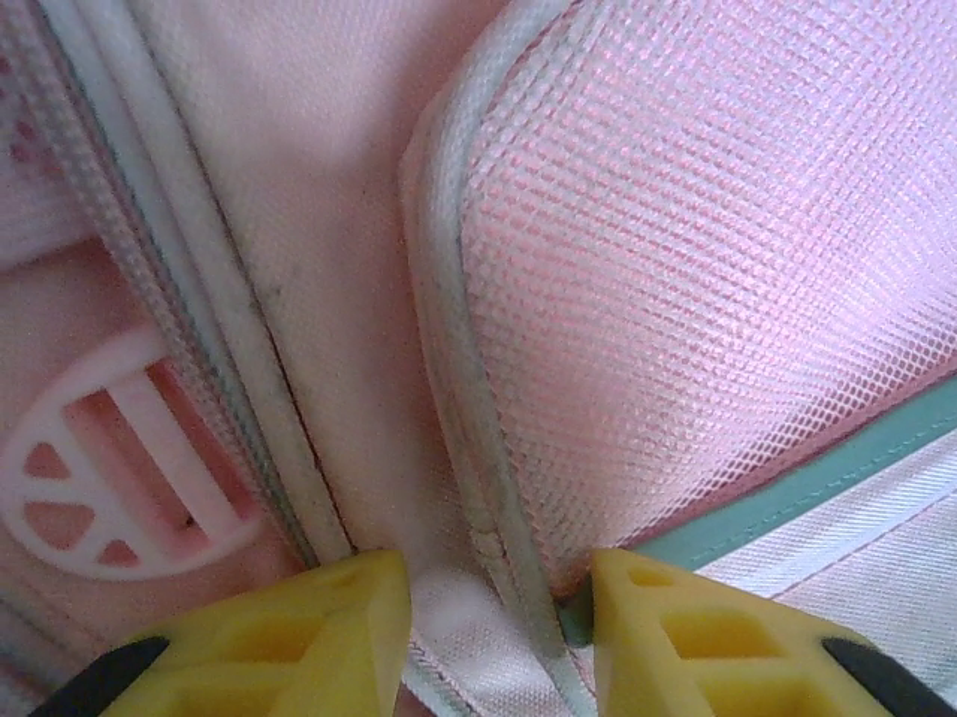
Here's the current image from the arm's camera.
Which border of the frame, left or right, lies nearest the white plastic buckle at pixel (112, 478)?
left
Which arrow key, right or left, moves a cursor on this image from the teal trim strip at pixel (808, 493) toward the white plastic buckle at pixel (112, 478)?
left
